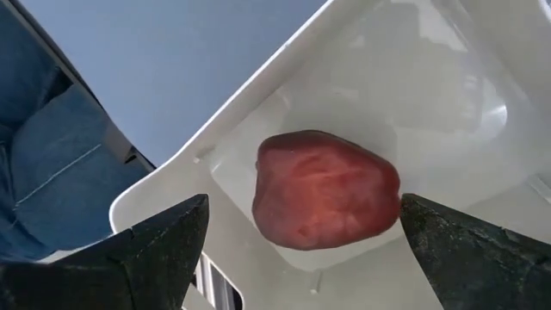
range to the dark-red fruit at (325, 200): 12.2 centimetres.
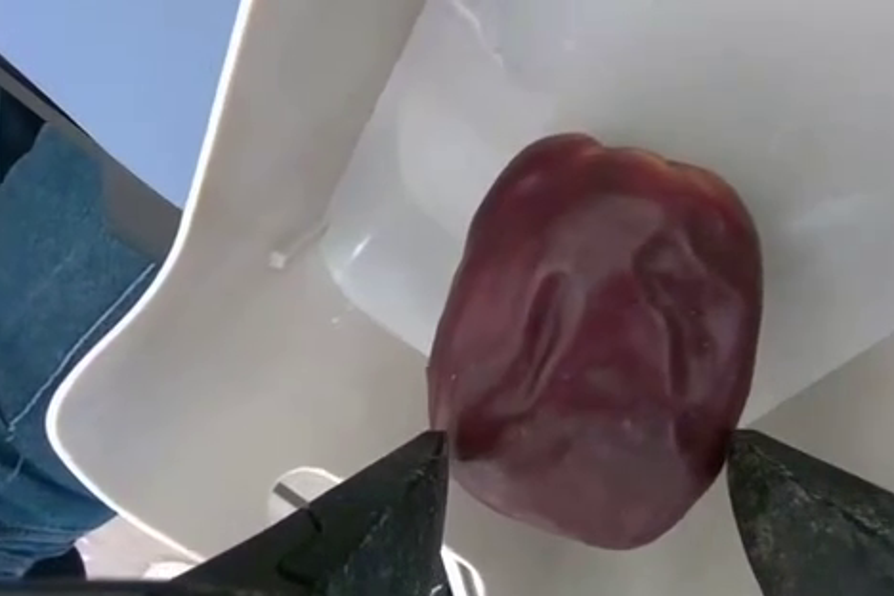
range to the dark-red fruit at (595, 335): 10.9 centimetres.
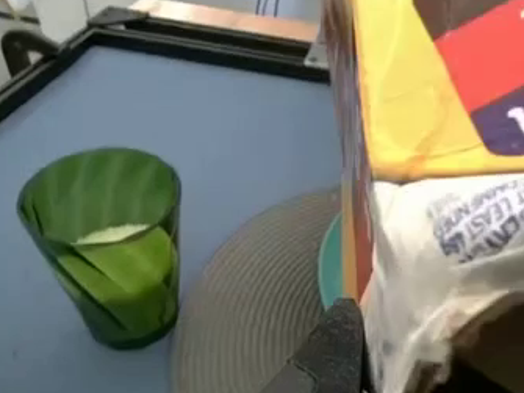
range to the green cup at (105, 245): 27.4 centimetres.
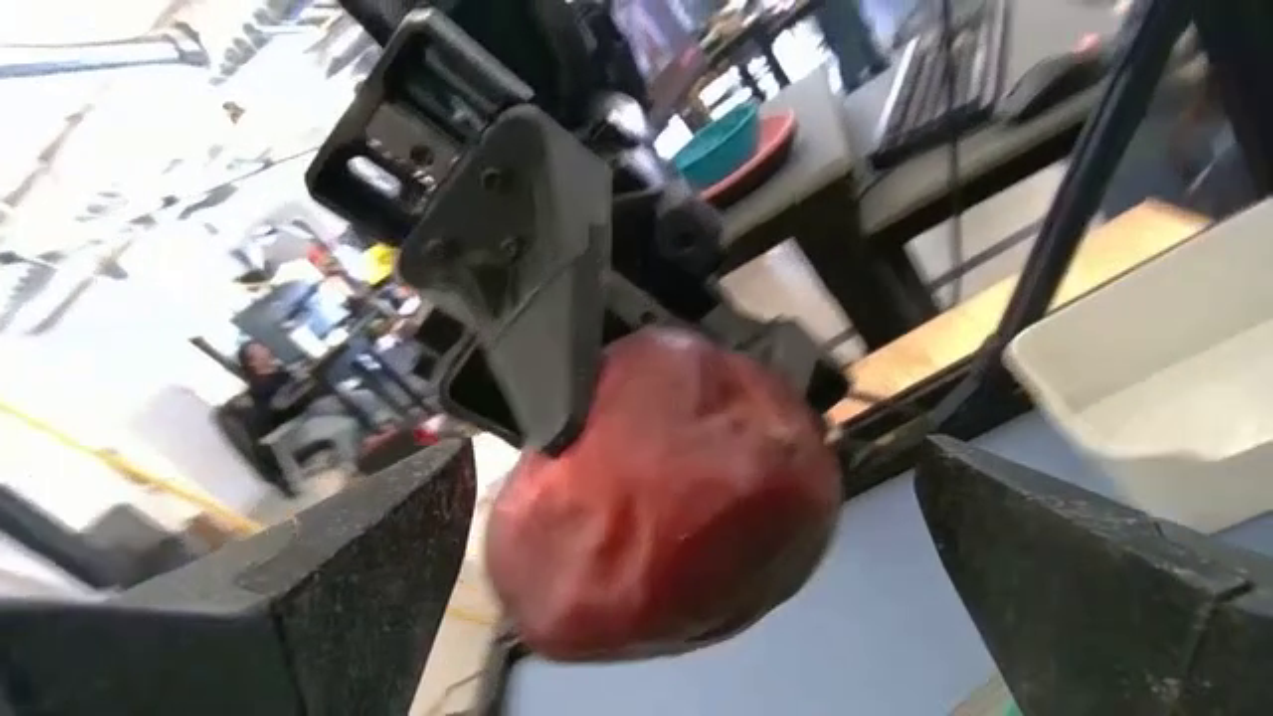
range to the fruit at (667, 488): 11.2 centimetres.
